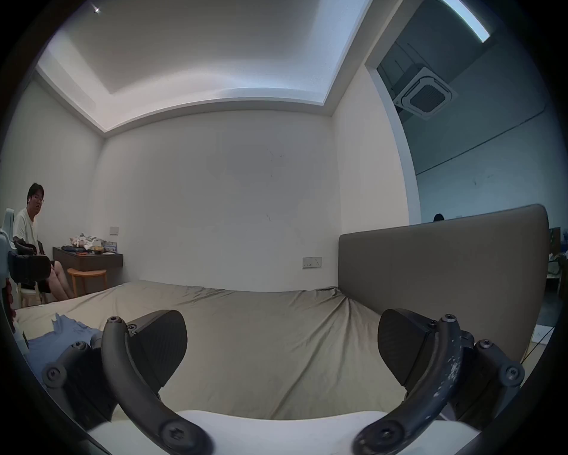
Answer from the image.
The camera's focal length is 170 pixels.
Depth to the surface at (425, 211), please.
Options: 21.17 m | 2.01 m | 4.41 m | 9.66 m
4.41 m
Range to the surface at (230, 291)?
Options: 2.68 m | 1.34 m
1.34 m
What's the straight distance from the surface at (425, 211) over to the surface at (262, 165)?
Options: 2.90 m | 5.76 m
5.76 m
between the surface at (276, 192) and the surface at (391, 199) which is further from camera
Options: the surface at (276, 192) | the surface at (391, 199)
the surface at (276, 192)
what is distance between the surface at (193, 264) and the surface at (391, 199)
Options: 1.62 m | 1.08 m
1.62 m
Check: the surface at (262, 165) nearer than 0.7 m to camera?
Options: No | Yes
No
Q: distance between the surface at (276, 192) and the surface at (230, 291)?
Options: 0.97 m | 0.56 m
0.97 m
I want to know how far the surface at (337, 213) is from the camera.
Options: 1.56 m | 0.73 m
1.56 m
